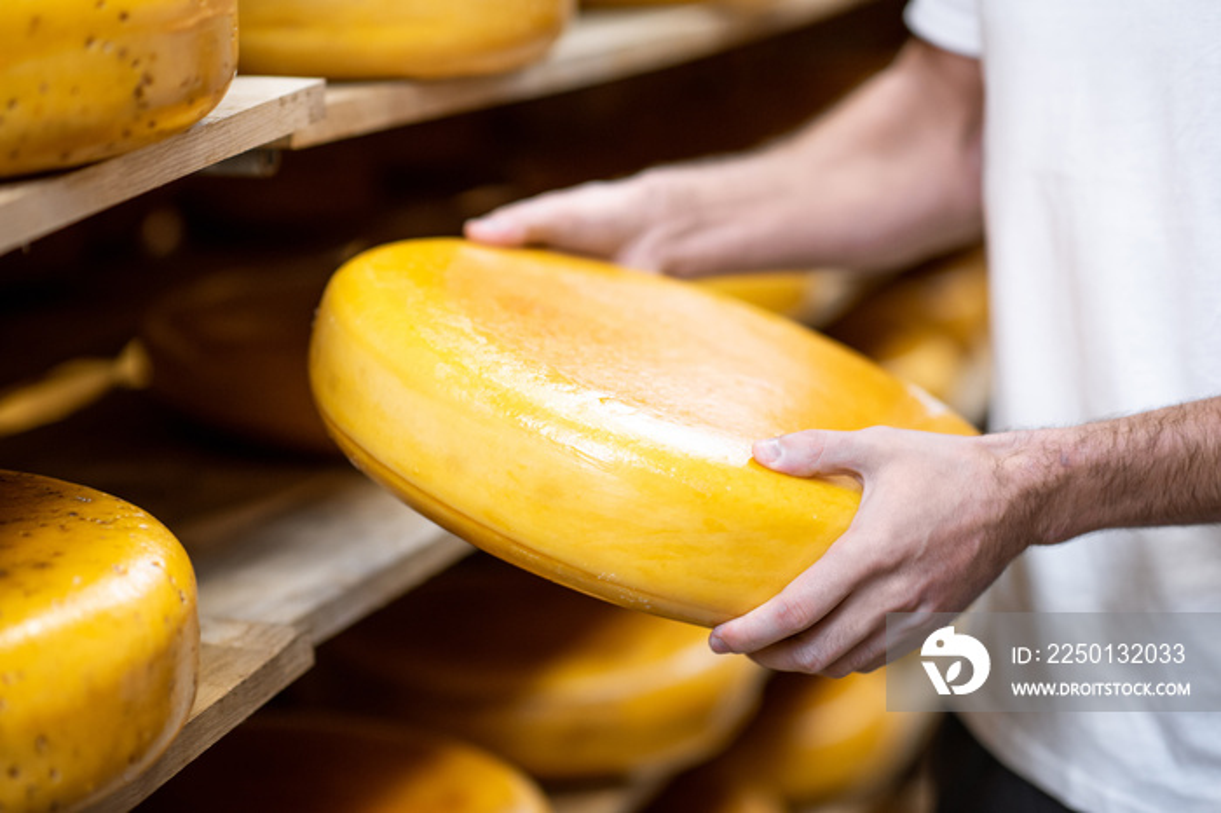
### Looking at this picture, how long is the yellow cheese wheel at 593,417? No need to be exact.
34 centimeters.

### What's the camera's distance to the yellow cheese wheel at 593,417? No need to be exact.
98 centimeters.

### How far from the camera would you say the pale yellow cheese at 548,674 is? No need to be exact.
137 centimeters.

